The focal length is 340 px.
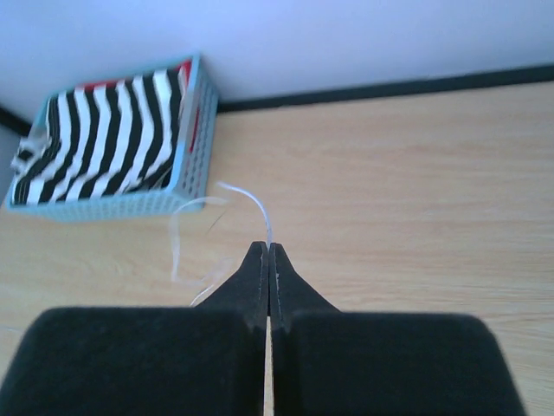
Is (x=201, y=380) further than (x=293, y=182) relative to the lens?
No

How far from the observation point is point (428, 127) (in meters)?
0.39

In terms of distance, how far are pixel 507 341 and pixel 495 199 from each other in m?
0.13

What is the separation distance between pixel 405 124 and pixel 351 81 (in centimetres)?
10.9

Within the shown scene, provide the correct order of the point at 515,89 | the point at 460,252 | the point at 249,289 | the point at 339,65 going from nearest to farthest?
the point at 249,289, the point at 460,252, the point at 515,89, the point at 339,65

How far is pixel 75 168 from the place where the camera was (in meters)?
0.49

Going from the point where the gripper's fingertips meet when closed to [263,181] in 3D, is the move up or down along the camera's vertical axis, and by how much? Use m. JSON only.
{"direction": "up", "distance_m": 0.055}

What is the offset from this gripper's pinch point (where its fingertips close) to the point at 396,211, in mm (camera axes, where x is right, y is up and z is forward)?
(133, 16, 221)

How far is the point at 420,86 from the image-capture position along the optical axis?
0.43 m

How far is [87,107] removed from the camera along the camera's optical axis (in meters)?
0.50

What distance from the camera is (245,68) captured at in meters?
0.47

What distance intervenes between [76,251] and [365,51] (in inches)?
19.65

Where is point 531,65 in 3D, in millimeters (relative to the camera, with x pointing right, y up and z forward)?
(295, 169, 394)

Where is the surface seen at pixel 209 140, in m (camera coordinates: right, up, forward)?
(-0.099, 0.097, 0.479)

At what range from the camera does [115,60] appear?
0.48 m

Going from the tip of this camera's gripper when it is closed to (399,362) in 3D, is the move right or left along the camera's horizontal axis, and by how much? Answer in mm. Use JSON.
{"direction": "right", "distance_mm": 17}

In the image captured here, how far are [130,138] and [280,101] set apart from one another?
22.0cm

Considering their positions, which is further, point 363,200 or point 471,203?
point 363,200

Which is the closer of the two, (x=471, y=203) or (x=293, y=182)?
(x=471, y=203)

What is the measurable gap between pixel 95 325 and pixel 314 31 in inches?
17.02

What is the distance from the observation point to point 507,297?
0.31 m

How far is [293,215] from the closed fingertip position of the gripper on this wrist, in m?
0.26

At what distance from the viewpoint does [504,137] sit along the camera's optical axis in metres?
0.36

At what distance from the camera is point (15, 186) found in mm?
480

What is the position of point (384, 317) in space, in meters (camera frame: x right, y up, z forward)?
(0.011, -0.011, 0.034)

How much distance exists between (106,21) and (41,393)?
50.5 cm

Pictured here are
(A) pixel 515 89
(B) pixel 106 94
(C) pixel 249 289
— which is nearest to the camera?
(C) pixel 249 289
